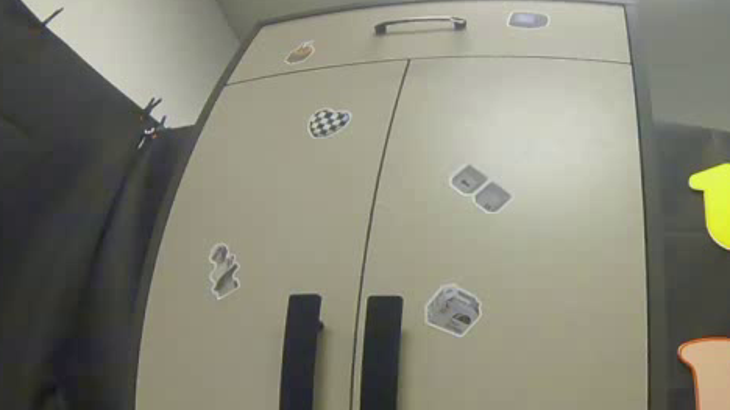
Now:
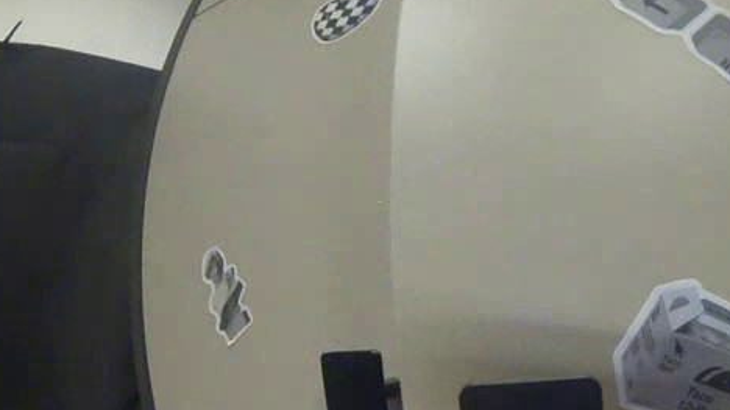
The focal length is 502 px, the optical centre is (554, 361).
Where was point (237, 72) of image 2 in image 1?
[253, 140]
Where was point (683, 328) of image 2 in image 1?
[450, 294]
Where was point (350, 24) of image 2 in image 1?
[331, 129]
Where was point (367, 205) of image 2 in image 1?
[316, 231]
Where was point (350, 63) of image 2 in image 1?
[322, 155]
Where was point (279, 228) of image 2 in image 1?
[264, 236]
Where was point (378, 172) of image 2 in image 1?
[325, 216]
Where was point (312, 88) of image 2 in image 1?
[298, 164]
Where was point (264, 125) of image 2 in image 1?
[266, 178]
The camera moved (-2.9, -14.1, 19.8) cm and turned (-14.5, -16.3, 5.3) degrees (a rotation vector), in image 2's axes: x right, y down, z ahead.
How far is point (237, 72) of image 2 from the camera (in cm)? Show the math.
Same point in image 1: (253, 140)
Lens distortion: too large to triangulate
Depth by eye ≈ 21.9 cm
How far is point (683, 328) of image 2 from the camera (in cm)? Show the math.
Same point in image 1: (450, 294)
Lens distortion: too large to triangulate
Depth by eye ≈ 17.2 cm
